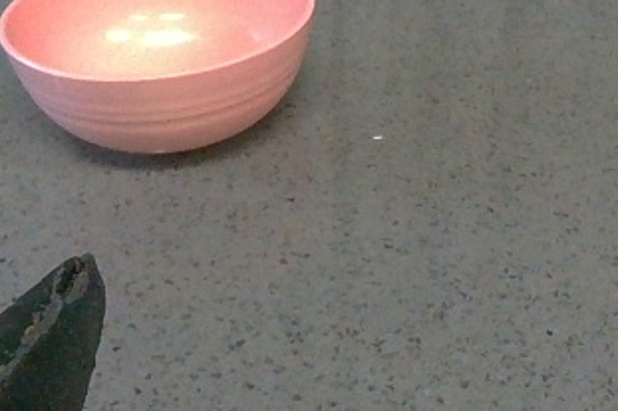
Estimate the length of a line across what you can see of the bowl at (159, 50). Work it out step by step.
True size ≈ 11.8 cm
Opposite edges: (4, 52), (305, 52)
Apparent size = 305 - 4 = 301 px
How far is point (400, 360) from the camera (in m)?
0.242
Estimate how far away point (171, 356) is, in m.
0.245
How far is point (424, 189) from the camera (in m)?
0.318
